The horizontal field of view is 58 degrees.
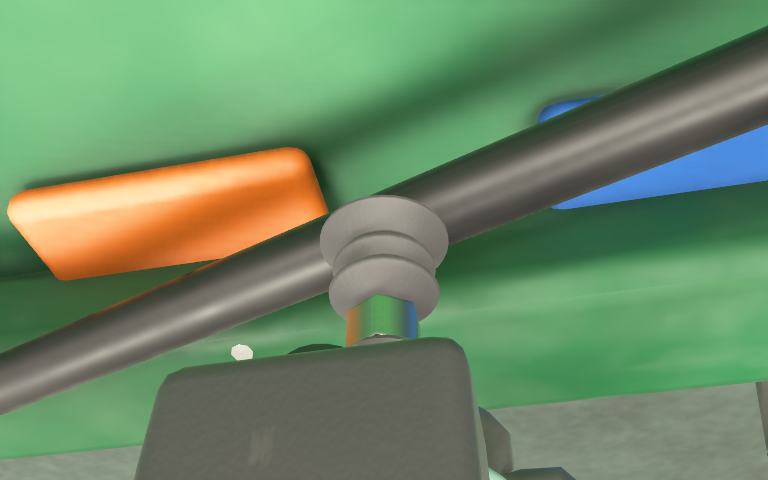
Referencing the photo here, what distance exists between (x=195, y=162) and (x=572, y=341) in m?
0.11

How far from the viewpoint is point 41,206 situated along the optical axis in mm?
193

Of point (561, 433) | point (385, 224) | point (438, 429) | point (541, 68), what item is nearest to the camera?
point (438, 429)

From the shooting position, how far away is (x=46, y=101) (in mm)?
181

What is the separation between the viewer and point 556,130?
124 mm

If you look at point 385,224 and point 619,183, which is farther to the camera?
point 619,183

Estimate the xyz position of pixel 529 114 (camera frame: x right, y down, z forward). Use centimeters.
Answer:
(3.8, -3.3, 18.3)

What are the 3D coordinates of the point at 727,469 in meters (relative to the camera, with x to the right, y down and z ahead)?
(1.065, 0.712, 2.152)

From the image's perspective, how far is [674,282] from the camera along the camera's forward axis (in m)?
0.17

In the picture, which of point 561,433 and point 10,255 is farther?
point 561,433

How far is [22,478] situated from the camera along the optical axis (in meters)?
2.21

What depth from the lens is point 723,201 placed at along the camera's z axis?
0.594 feet

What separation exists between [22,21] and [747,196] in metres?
0.19

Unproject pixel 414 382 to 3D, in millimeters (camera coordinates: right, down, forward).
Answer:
(3, 13, 63)

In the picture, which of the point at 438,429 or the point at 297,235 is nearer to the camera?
the point at 438,429

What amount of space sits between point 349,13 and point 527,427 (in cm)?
195.1

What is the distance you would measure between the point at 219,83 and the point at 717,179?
0.433ft

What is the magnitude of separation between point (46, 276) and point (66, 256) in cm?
1.8

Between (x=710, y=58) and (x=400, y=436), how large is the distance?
9.0 cm

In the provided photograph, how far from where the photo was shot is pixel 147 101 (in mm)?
181

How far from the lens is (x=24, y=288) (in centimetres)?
21.4

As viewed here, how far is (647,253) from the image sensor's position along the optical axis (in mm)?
175

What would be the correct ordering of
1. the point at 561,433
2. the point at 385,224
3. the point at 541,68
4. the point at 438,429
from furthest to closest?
the point at 561,433 > the point at 541,68 > the point at 385,224 > the point at 438,429
